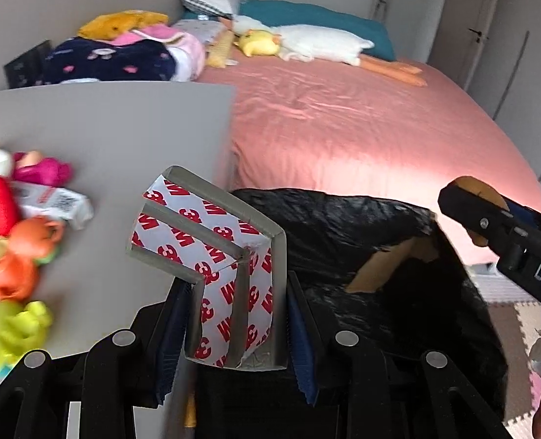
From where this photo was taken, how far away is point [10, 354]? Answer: around 10.7 cm
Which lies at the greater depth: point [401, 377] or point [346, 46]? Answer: point [346, 46]
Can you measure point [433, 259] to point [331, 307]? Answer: around 19.8 cm
